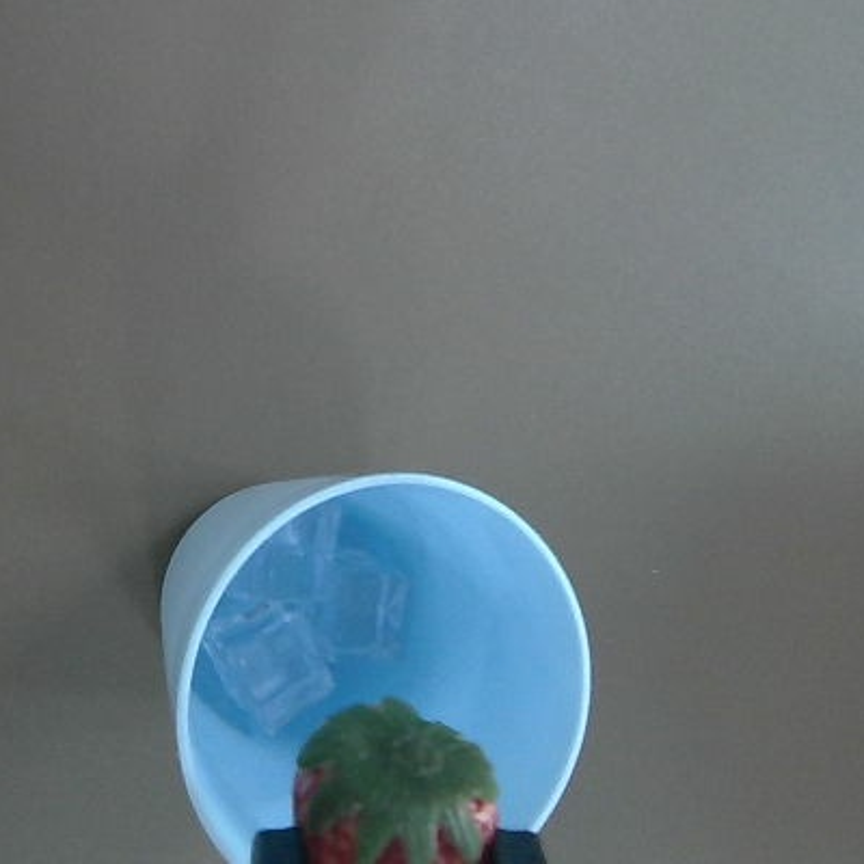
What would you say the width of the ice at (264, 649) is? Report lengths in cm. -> I'd put it at 2.4 centimeters.
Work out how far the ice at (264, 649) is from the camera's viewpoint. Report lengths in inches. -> About 9.5 inches.
